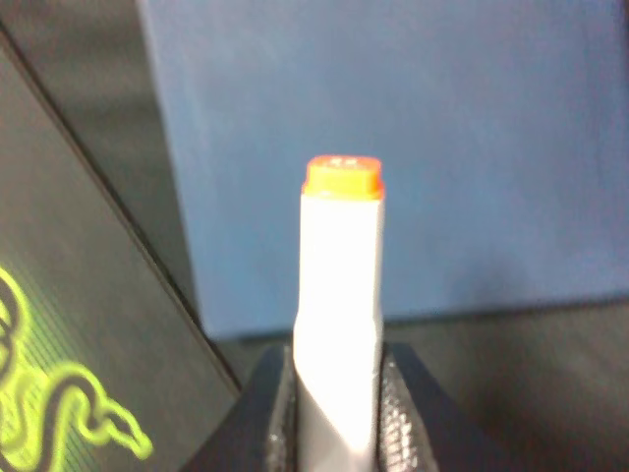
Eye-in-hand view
[request] closer to camera: the spot at pixel (235, 319) or the spot at pixel (512, 62)? Reply in plain English.
[reply] The spot at pixel (512, 62), by the look of it.
[request] closer to camera: the spot at pixel (393, 369) or the spot at pixel (519, 163)? Reply in plain English.
[reply] The spot at pixel (393, 369), by the look of it.
[request] closer to camera: the spot at pixel (207, 442) or the spot at pixel (408, 273)? Reply in plain English.
[reply] The spot at pixel (207, 442), by the look of it.
[request] I want to know how far the spot at pixel (514, 165) is from the camera. Reply in plain English.
[reply] I'd estimate 19.3 cm.
[request] Calculate the distance from the spot at pixel (512, 62) to the spot at pixel (519, 163). Reply in plain English.
[reply] roughly 3.2 cm
[request] Between the spot at pixel (207, 442) and the spot at pixel (235, 319), how far is it? Reply in plain English.
[reply] It comes to 13.6 cm.
[request] The spot at pixel (393, 369) is how far from the spot at pixel (514, 165)? Reply in plain English.
[reply] I'd say 10.5 cm.
